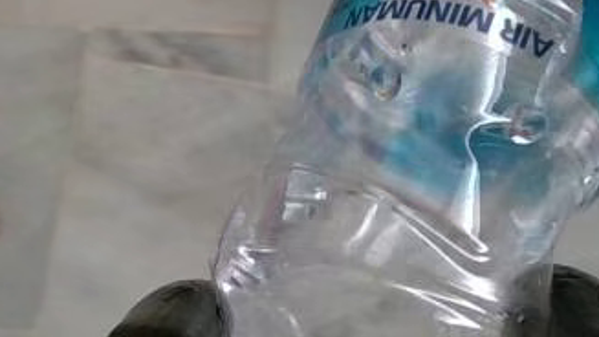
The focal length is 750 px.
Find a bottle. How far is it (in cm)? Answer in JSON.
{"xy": [477, 66], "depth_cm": 9.5}
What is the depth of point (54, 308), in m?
0.74
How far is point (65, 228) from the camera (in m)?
0.76
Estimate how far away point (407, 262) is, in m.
0.09
